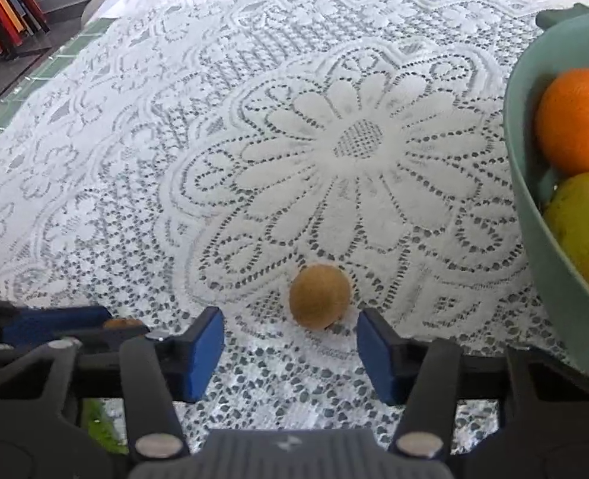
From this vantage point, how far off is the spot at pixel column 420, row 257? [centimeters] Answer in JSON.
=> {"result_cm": 20.5}
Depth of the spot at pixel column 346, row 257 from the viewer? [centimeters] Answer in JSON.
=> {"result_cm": 21.8}
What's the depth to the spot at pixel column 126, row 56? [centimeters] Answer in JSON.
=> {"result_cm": 45.4}
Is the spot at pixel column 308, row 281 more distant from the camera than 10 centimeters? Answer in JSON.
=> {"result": true}
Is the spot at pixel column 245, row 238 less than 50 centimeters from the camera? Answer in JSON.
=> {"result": true}
